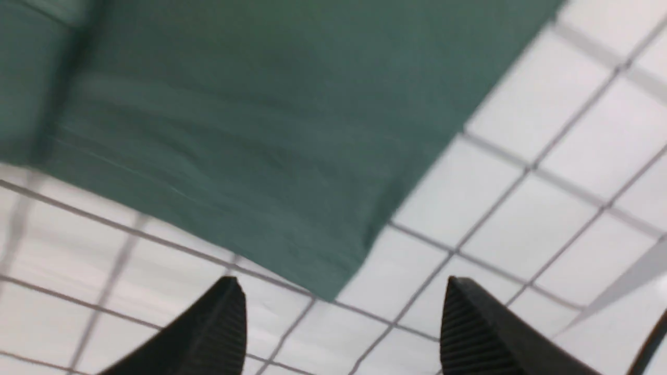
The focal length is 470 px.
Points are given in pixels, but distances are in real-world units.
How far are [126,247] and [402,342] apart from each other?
0.127 meters

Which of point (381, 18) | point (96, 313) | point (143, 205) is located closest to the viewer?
point (381, 18)

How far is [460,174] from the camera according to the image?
17.6 cm

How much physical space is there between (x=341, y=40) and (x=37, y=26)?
0.313ft

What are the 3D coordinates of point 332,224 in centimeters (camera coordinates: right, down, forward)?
(-0.1, 1.2, 18.5)

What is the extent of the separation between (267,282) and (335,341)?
4.6 cm

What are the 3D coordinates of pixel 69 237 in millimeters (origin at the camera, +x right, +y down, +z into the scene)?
(-101, 17, 180)

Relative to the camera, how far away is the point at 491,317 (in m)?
0.093

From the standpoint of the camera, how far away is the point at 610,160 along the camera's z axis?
0.176m

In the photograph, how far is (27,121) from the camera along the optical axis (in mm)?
159

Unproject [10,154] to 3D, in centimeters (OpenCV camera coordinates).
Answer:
(-11.3, -1.4, 16.4)

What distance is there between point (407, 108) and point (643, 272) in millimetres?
133

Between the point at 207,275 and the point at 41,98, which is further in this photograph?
the point at 207,275

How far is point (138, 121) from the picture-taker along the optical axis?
0.529 feet

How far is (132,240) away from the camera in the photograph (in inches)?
7.19

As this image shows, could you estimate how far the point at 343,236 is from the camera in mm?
188

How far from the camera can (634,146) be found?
0.571ft

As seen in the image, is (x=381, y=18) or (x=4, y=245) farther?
(x=4, y=245)

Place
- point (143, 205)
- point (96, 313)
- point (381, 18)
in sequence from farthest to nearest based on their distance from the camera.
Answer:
point (96, 313), point (143, 205), point (381, 18)

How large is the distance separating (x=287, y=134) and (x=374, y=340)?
0.108m

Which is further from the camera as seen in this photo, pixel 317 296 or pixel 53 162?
pixel 317 296

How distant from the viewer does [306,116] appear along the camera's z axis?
0.539ft

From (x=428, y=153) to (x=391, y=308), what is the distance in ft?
0.247
